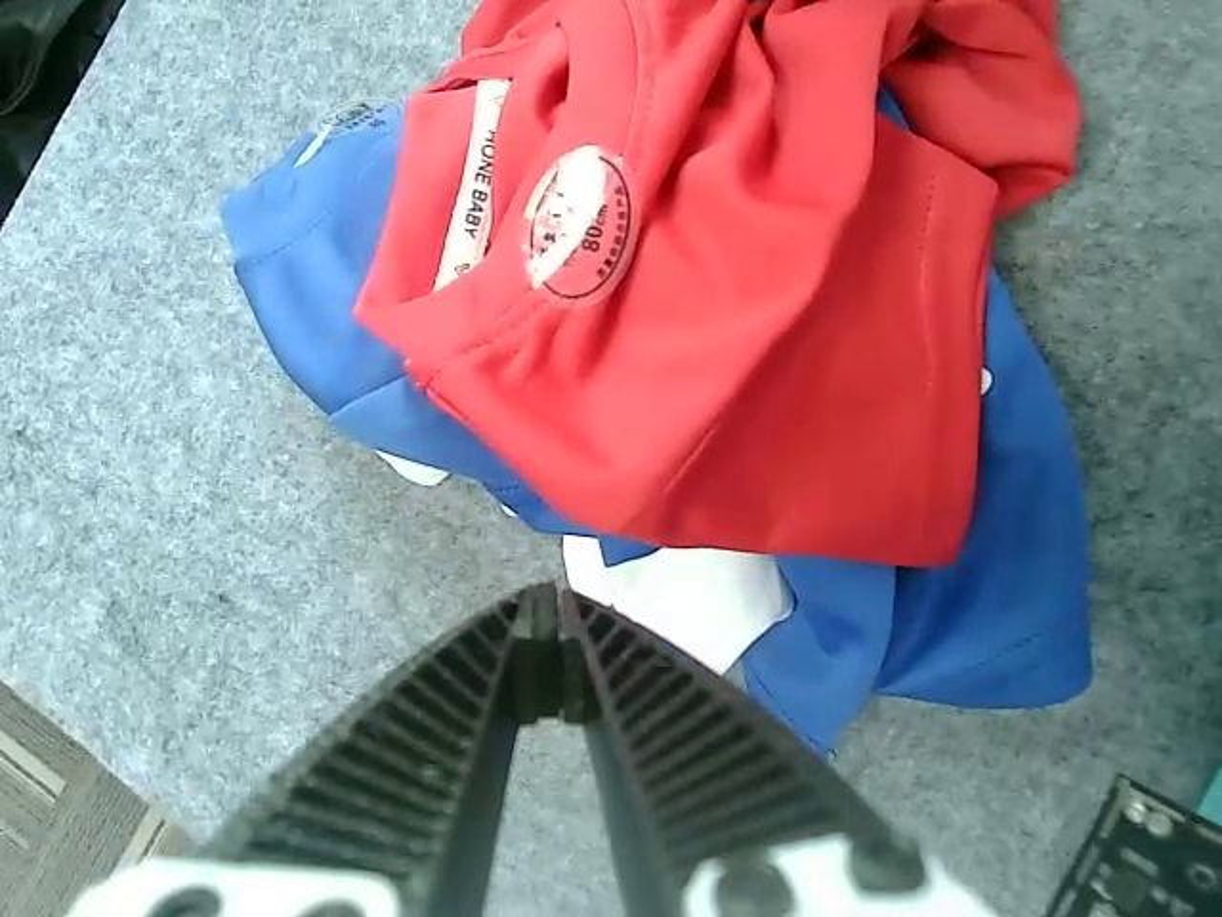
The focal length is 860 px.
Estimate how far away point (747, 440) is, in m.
0.19
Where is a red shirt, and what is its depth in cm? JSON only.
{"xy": [711, 335], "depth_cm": 18.2}
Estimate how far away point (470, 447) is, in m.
0.22
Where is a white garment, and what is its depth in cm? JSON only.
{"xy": [707, 600], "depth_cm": 24.0}
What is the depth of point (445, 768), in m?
0.09
